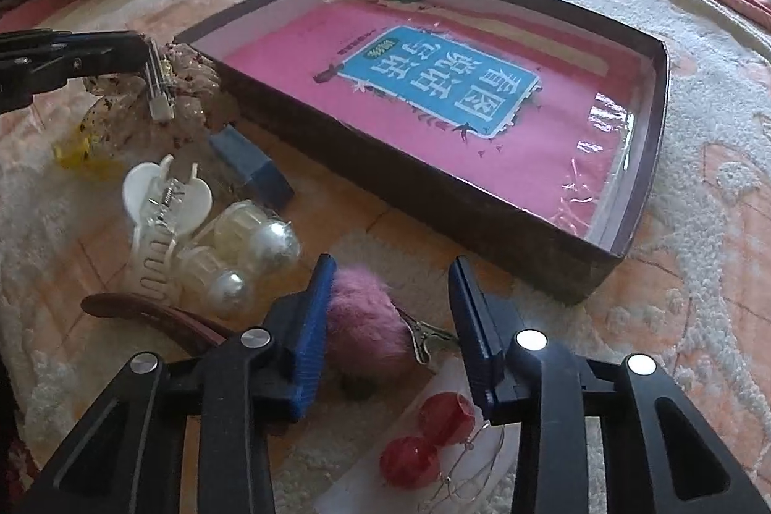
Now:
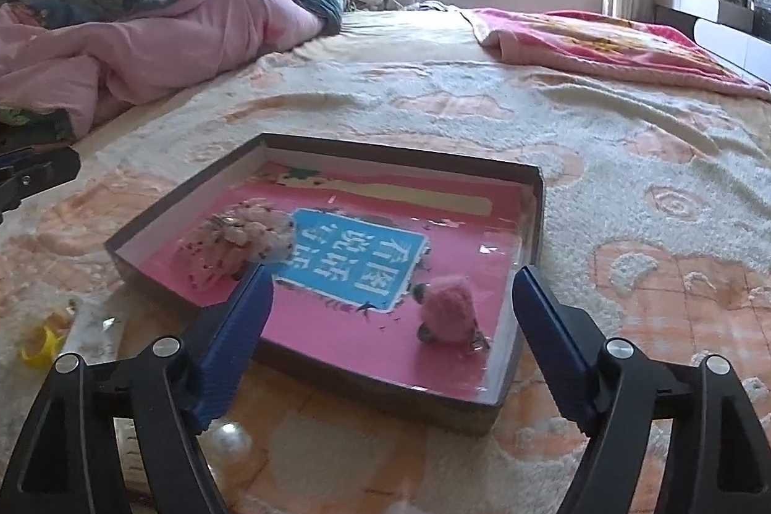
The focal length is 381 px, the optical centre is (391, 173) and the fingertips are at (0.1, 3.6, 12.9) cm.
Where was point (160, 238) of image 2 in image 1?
[240, 39]
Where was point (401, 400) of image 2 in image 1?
[499, 232]
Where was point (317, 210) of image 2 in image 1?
[420, 29]
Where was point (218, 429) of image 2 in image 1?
[263, 227]
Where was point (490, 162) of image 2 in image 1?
[613, 22]
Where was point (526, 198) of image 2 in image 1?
[644, 70]
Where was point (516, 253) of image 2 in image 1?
[630, 118]
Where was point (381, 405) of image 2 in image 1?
[469, 239]
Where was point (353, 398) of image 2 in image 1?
[436, 228]
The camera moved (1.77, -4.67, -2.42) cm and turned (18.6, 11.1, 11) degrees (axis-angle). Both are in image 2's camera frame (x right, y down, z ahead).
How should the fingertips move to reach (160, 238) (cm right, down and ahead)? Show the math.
Same point in image 1: (240, 39)
Lens distortion: too large to triangulate
Estimated depth ≈ 29.1 cm
Right of the camera ≈ -20.7 cm
Down from the camera ≈ 5.8 cm
From the fingertips = (right, down, depth) - fingertips = (-20.7, 5.8, 29.1) - (0.1, 3.6, 12.9) = (-20.8, 2.2, 16.2) cm
Between the fingers? no
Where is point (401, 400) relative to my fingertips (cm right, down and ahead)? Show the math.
Same point in image 1: (499, 232)
Lens distortion: too large to triangulate
Estimated depth ≈ 15.1 cm
Right of the camera ≈ 0.4 cm
Down from the camera ≈ 10.3 cm
From the fingertips = (right, down, depth) - fingertips = (0.4, 10.3, 15.1) - (0.1, 3.6, 12.9) = (0.3, 6.7, 2.2) cm
Between the fingers? no
